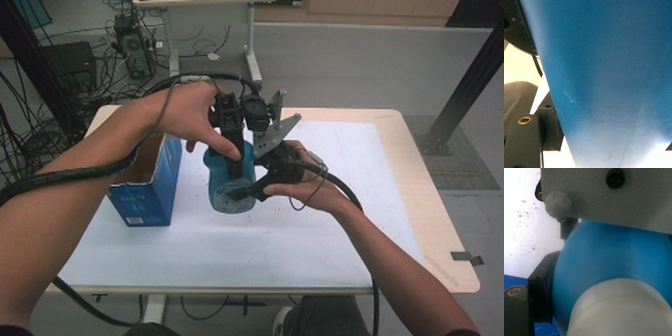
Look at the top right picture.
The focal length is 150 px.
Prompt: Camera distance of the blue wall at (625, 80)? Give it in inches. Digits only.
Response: 1.6

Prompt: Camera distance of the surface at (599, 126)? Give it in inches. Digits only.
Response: 2.2

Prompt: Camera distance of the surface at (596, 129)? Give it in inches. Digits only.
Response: 2.3

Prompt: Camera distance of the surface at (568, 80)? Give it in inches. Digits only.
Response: 1.8

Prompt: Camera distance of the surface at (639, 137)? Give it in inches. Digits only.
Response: 2.4

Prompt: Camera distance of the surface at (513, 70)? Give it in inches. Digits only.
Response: 49.1

